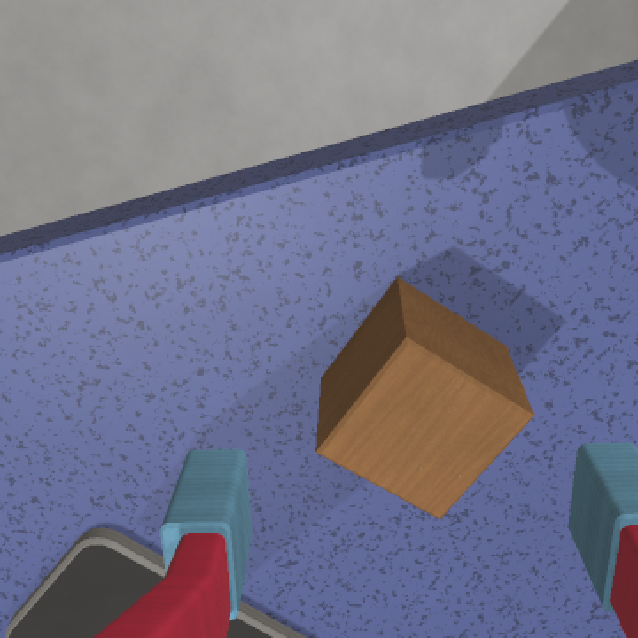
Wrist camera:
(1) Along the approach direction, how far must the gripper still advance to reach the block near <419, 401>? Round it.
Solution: About 8 cm.
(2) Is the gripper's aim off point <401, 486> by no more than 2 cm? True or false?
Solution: False.
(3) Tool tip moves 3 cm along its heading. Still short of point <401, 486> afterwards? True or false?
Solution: True.
